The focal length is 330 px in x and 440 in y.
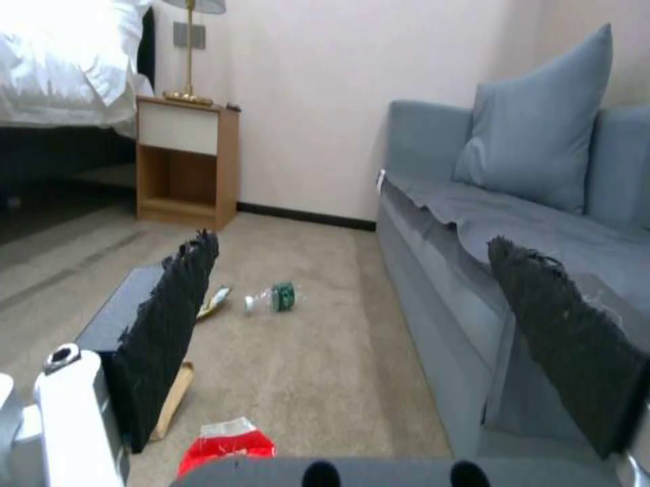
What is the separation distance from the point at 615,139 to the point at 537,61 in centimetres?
86.4

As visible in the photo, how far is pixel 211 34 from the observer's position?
6.019 ft

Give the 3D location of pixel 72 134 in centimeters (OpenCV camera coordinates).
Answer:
(-97.6, -32.3, 126.7)

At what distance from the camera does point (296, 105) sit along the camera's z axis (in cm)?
188.1

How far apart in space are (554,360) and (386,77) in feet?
6.270

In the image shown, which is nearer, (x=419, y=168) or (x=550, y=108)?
(x=550, y=108)

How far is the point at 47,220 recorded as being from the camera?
56.57 inches

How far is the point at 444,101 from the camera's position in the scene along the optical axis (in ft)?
6.077

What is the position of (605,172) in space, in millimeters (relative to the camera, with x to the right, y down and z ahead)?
(959, -186, 1116)

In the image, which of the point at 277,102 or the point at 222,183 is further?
the point at 277,102

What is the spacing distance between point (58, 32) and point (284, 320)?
3.747ft

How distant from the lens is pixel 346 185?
194.9cm

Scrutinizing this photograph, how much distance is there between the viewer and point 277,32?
5.976ft

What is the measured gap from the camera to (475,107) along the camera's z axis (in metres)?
1.683

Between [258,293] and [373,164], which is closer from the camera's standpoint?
[258,293]

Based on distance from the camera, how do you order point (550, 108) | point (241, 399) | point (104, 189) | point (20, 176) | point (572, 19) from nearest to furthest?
point (241, 399), point (20, 176), point (550, 108), point (572, 19), point (104, 189)

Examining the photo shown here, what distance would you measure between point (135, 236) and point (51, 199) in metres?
0.704

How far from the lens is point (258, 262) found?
1357 mm

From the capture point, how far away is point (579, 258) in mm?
543

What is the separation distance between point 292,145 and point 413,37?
80.2 cm

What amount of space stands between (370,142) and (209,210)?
0.932m

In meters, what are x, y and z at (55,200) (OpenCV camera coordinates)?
(-1.414, -0.176, 1.716)

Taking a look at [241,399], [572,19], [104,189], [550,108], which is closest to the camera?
[241,399]
